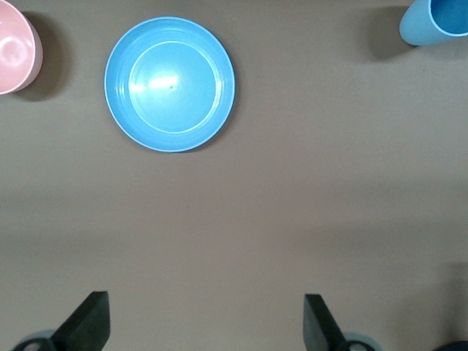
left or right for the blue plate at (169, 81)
left
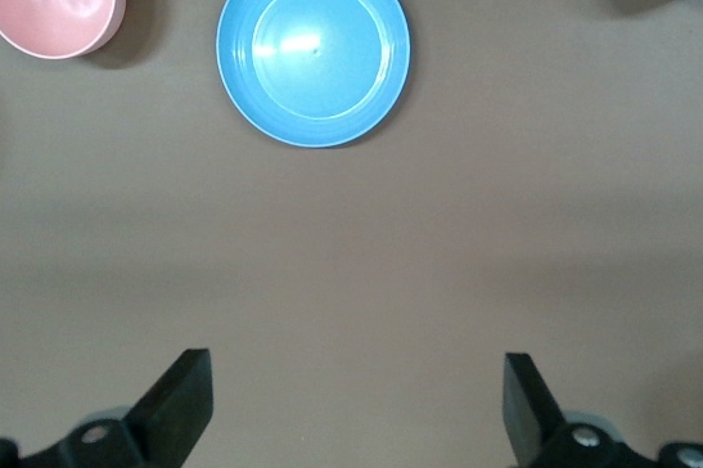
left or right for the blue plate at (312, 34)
left
